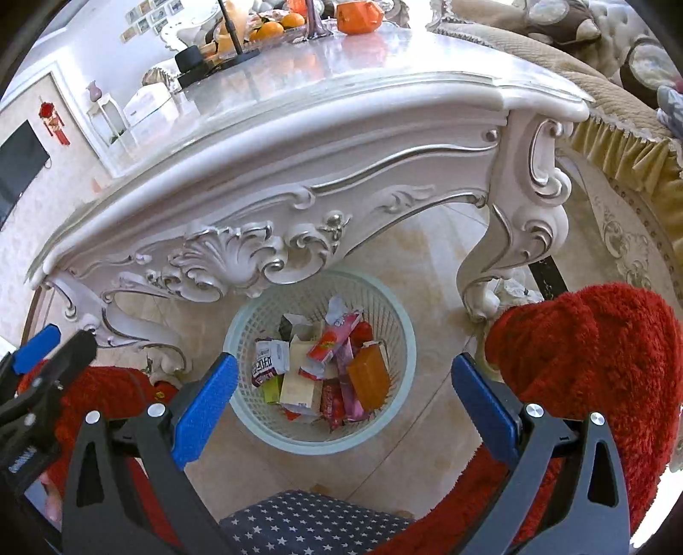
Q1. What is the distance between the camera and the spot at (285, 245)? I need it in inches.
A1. roughly 10.0 inches

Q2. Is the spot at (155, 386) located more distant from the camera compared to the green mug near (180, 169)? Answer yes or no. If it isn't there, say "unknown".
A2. unknown

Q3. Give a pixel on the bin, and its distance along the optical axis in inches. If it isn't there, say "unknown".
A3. (405, 341), 11.5 inches

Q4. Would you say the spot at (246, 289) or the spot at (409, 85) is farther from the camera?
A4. the spot at (246, 289)

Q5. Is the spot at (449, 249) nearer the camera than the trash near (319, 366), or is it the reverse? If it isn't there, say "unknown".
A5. the trash near (319, 366)

